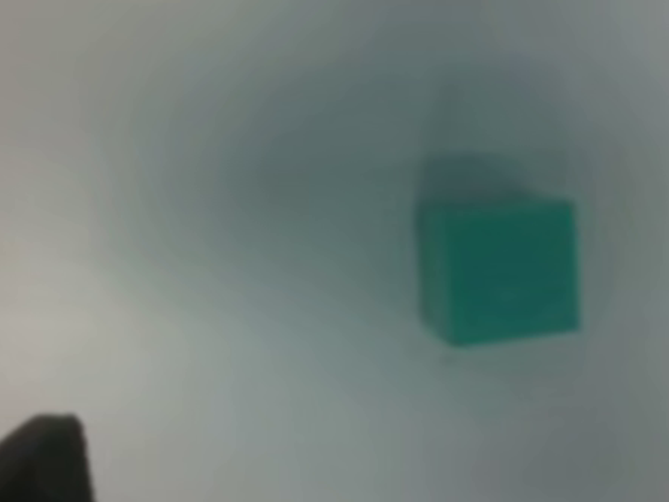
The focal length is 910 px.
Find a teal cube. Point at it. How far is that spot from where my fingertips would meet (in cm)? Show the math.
Where the fingertips would meet: at (396, 445), depth ≈ 12.0 cm
Teal cube: at (496, 259), depth ≈ 26.0 cm
Forward = object depth - fingertip depth = 26.0 - 12.0 = 14.0 cm
Right of the fingertips ≈ 3.1 cm
Down from the fingertips ≈ -1.8 cm
Straight-line distance = √(forward² + right² + down²) = √(14.0² + 3.1² + (-1.8)²) = 14.5 cm
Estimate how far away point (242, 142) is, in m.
0.28
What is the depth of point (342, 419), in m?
0.29
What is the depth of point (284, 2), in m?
0.28
